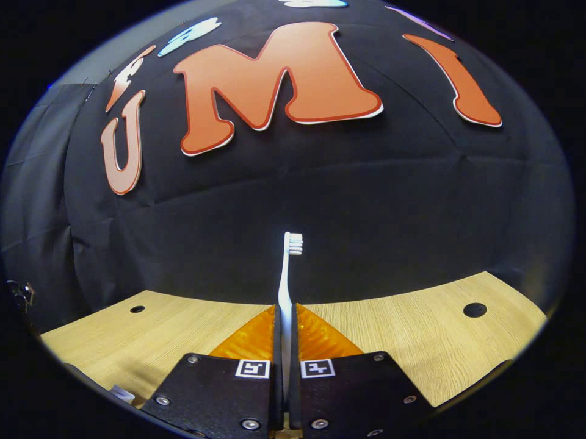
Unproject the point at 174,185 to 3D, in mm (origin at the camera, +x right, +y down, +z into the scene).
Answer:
(-251, -85, 356)

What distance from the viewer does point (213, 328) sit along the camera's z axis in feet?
1.044

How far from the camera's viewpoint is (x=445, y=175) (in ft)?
0.860

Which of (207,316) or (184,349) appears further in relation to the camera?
(207,316)

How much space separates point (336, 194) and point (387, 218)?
101 mm

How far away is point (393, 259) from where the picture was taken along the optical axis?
0.323 m

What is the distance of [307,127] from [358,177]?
0.122m

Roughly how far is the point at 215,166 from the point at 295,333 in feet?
1.087

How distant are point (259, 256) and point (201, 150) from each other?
10.29 inches

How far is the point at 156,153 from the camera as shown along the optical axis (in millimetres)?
340

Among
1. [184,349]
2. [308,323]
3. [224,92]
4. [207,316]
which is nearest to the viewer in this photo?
[308,323]

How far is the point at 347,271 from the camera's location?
0.345 metres

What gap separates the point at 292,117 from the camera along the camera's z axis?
0.919 ft

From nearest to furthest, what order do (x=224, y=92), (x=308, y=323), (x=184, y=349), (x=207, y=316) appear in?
(x=308, y=323)
(x=184, y=349)
(x=224, y=92)
(x=207, y=316)

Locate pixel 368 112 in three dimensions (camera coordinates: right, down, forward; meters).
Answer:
(0.125, -0.196, 0.256)

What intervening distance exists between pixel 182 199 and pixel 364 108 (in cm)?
39.7

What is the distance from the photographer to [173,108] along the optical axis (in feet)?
0.988

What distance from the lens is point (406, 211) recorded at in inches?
11.64

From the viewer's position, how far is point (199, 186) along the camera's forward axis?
0.347m

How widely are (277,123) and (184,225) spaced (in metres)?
0.303

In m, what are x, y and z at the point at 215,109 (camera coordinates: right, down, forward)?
(-0.142, -0.236, 0.292)

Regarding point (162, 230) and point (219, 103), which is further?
point (162, 230)

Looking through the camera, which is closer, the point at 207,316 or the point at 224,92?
the point at 224,92
